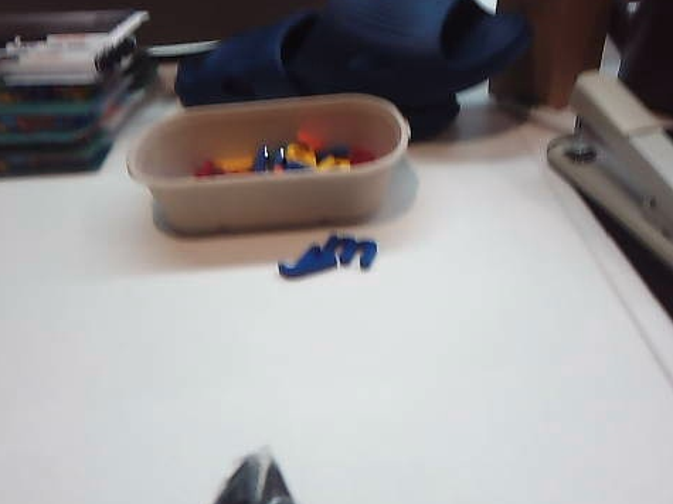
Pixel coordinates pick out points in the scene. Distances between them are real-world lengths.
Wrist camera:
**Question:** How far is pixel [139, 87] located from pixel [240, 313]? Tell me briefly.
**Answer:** I get 0.338 meters.

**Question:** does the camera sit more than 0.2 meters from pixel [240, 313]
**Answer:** Yep

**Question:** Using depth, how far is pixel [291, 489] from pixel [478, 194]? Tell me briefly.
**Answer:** Roughly 0.255 meters.

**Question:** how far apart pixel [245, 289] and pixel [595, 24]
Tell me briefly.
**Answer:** I'd say 0.365 meters.

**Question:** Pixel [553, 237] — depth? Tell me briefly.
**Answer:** The camera is 0.414 meters from pixel [553, 237].

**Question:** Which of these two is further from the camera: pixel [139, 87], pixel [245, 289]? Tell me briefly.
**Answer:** I think pixel [139, 87].

